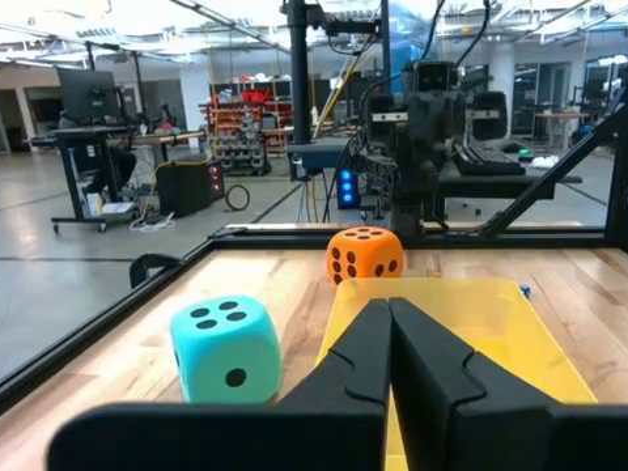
- left or right the yellow tray at 482,308: right
- gripper nearer the orange die at 365,253 vs the teal die at 225,344: teal die
